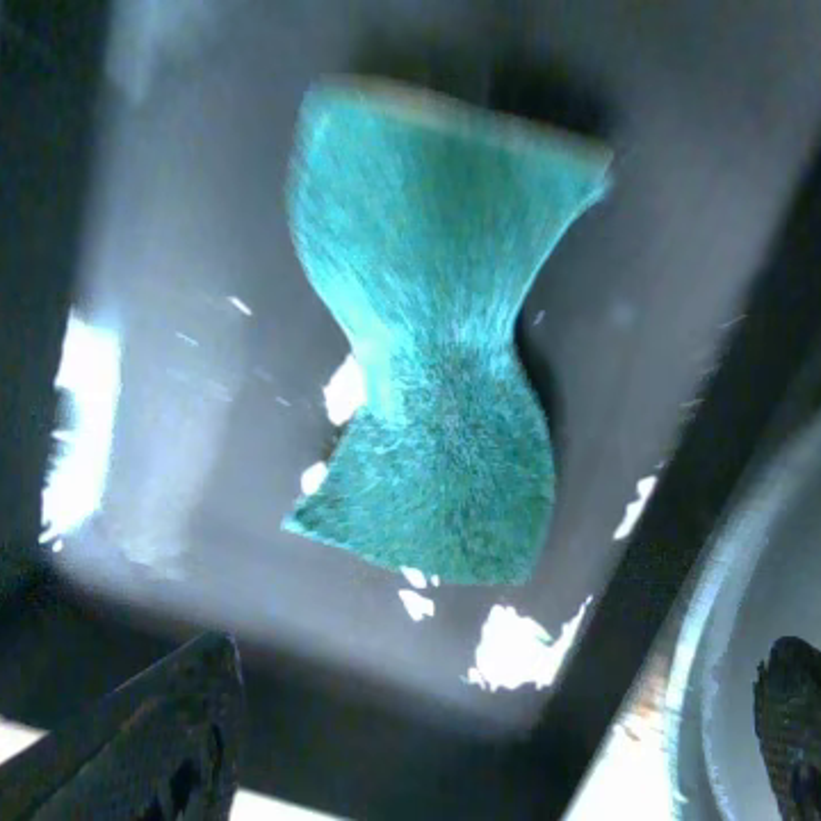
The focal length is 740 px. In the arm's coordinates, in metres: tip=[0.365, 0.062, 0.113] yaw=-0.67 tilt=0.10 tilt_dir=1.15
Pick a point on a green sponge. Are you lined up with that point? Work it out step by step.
Green sponge: at (439, 366)
Spot straight below the gripper: (507, 408)
Error right in the picture ≈ -0.017 m
Error up in the picture ≈ 0.012 m
Picture right, in the arm's axes = (cos(yaw), sin(yaw)) = (cos(-0.67), sin(-0.67)) = (0.784, -0.621)
Picture up, in the arm's axes = (-sin(yaw), cos(yaw)) = (0.621, 0.784)
Move = error right × picture right + error up × picture up = -0.017 × (0.784, -0.621) + 0.012 × (0.621, 0.784) = (-0.006, 0.020) m
Goal = tip + move = (0.365, 0.062) + (-0.006, 0.020) = (0.359, 0.082) m
Distance to move = √((-0.006)² + 0.020²) = 0.021 m
Lined up (within 0.02 m)? 0.021 ≥ 0.02, so no
